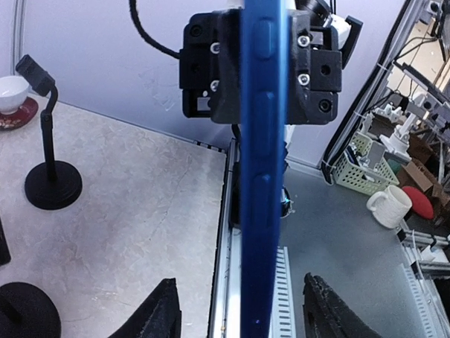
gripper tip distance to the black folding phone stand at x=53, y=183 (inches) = 16.9
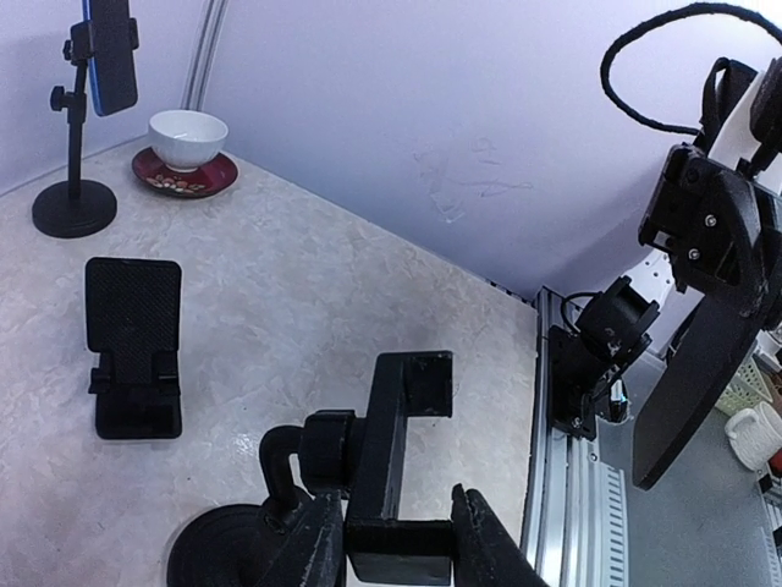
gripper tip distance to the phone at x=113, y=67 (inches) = 17.1
